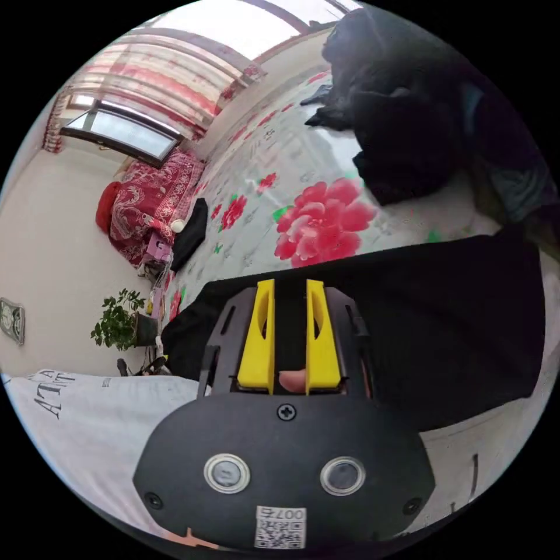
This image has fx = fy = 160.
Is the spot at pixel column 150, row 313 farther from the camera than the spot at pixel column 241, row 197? yes
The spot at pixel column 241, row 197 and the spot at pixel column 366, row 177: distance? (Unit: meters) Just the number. 0.518
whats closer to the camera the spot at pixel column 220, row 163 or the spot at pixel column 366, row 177 spot at pixel column 366, row 177
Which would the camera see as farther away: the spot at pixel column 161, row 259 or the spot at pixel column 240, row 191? spot at pixel column 161, row 259
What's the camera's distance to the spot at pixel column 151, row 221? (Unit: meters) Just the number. 1.075
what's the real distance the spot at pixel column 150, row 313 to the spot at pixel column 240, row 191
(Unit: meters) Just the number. 1.341
